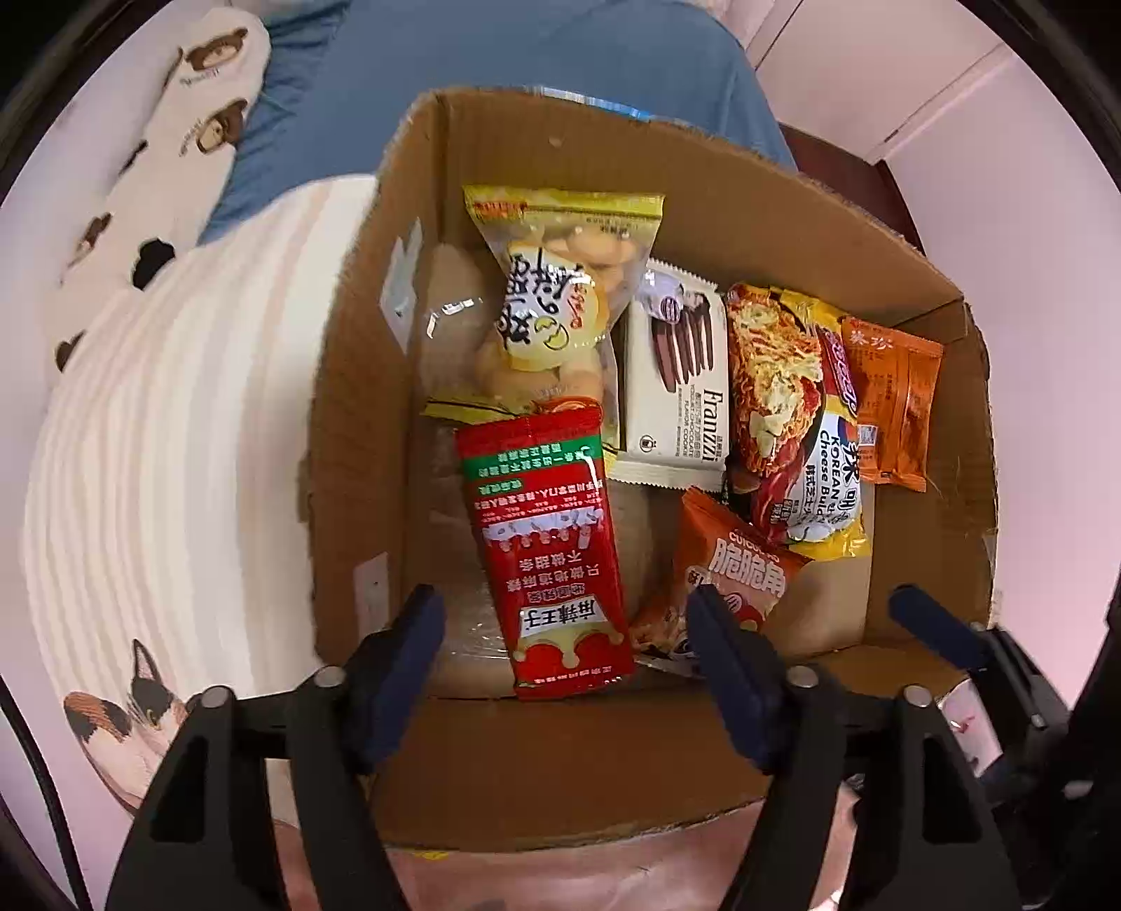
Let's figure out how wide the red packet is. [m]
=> 0.055 meters
